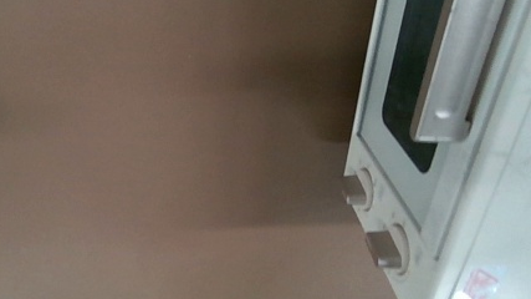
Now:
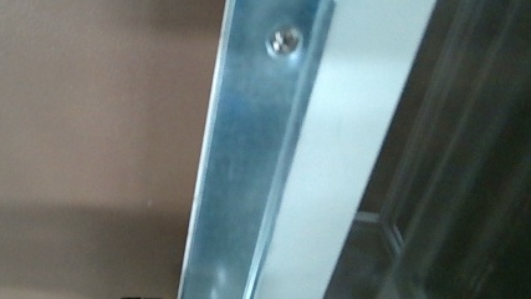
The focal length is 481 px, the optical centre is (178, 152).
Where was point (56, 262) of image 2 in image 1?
[130, 15]
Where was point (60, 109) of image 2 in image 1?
out of view
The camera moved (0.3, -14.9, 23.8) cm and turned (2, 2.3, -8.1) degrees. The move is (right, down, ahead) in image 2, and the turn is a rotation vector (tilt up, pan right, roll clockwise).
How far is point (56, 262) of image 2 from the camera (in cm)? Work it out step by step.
Match in image 1: (130, 15)
Lens distortion: small
Without the rotation = (130, 15) rotated by (-2, -2.3, 8.1) degrees = (130, 26)
Shift in y = 26 - 262 = -236 px
Pixels from centre = 26 - 152 = -126 px
Depth = (focal length * move down - pixels from centre * move ahead) / shift = (481 * (-14.9) - (-126) * 23.8) / (-236) = (-7166.9 - (-2998.8)) / (-236) = -4168.1 / (-236) = 17.7 cm
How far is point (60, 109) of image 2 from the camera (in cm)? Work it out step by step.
Match in image 1: out of view, so can't triangulate
Depth by eye ≈ 14.4 cm
